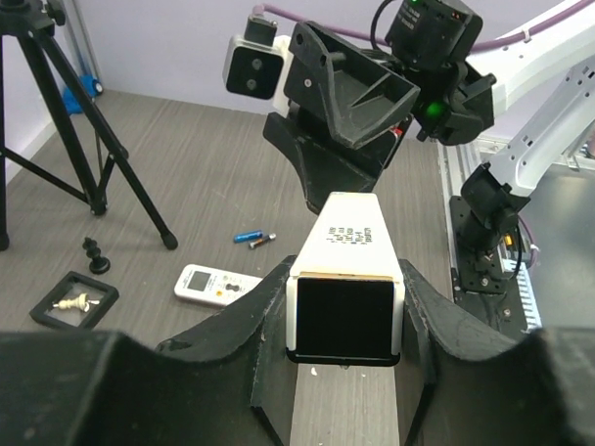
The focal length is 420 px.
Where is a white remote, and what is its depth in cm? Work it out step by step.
Location: (217, 287)
Edge pixels: (213, 305), (220, 270)
Apparent span = √((220 - 213)² + (305 - 270)²) = 36 px
True span ≈ 4.8 cm
Depth = focal length · true span / apparent span = 420 · 4.8 / 36 = 56.0 cm
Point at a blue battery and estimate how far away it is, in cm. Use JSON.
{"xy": [254, 235], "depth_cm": 65.0}
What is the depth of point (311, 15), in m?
0.749
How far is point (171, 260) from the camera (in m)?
0.605
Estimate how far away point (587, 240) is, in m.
0.755
